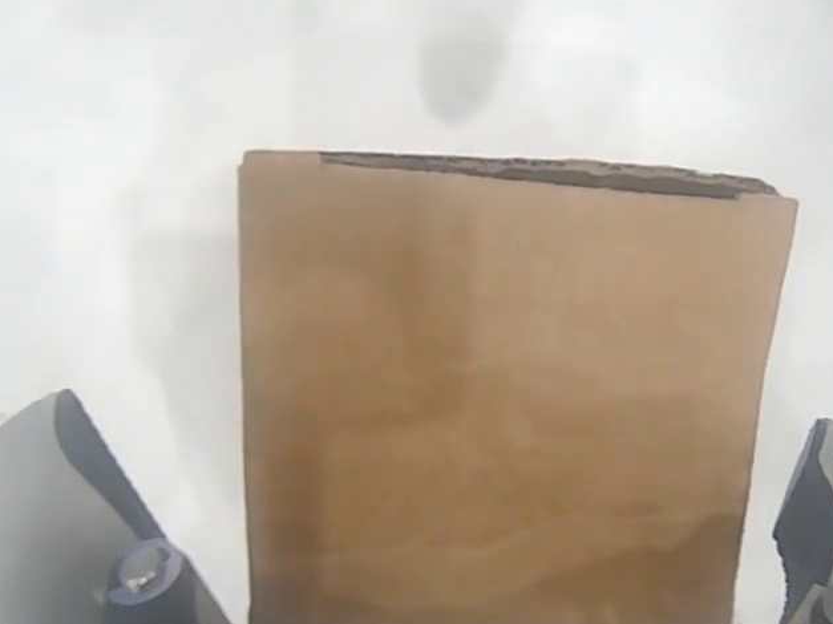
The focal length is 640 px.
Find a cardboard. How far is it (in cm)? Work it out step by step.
Location: (504, 377)
Opposite edges: (245, 408), (757, 408)
Span in pixels = 757 − 245 = 512 px
Real span ≈ 7.8 cm
Distance = focal length × real span ÷ span in pixels = 640 × 7.8 ÷ 512 = 9.8 cm
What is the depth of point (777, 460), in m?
0.201
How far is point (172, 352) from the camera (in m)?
0.167
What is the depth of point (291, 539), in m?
0.097
